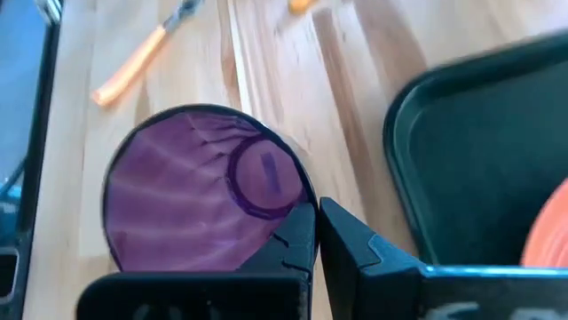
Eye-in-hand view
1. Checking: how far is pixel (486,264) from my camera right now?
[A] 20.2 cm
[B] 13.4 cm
[A]
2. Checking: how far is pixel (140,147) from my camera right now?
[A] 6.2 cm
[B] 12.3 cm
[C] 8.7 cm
[B]
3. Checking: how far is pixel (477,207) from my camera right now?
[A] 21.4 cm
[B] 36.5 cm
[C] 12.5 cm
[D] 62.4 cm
[A]
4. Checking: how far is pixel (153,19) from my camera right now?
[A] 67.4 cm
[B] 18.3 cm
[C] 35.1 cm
[C]
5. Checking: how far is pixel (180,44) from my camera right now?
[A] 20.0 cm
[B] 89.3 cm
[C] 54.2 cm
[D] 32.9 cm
[D]
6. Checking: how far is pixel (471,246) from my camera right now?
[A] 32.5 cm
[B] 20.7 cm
[B]
